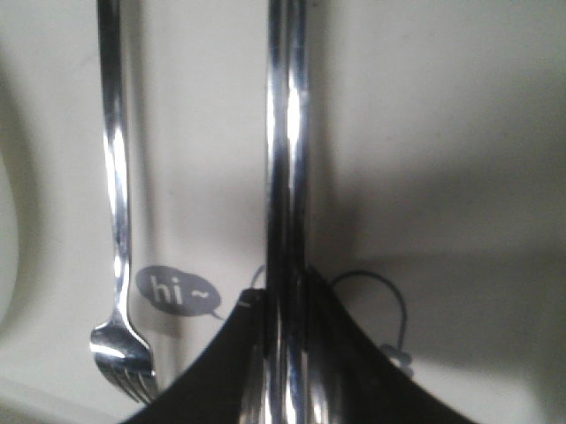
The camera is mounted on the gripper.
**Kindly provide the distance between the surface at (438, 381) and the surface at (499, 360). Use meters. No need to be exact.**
~0.02 m.

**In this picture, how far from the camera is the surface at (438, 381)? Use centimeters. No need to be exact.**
~12 cm.

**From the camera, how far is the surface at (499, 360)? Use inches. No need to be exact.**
~5 in.

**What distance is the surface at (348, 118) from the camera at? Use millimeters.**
~110 mm.

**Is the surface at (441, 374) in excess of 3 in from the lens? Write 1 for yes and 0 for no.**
1

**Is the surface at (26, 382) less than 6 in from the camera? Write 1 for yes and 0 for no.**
0

